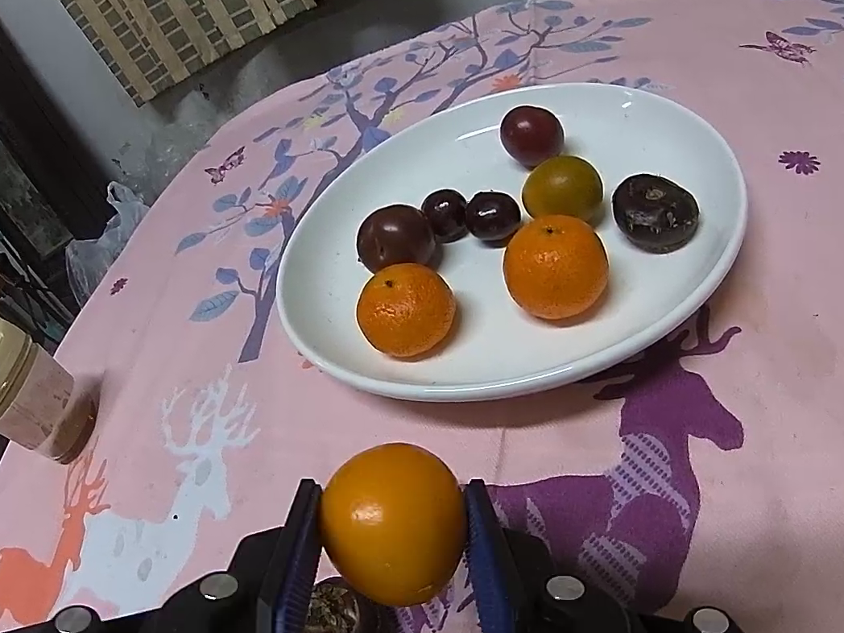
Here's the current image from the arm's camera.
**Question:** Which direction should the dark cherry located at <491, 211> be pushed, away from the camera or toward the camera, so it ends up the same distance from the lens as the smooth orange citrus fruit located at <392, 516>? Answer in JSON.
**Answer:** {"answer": "toward the camera"}

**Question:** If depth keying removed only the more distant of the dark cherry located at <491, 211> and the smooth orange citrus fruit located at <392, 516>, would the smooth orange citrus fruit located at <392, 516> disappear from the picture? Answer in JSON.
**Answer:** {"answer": "no"}

